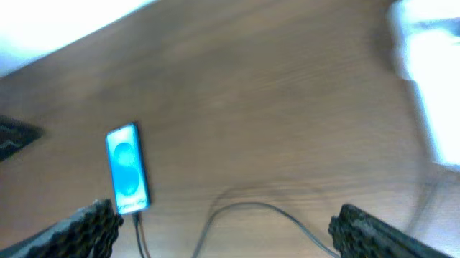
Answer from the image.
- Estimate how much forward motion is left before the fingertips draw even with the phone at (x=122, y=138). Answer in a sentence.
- The gripper's remaining advance to be level with the phone at (x=122, y=138) is 32.5 cm.
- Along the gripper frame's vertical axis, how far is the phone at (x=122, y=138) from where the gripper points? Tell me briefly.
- You'd move 13.3 cm down.
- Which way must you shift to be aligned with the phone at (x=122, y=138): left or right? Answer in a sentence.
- To reach the phone at (x=122, y=138), the hand has to go left.
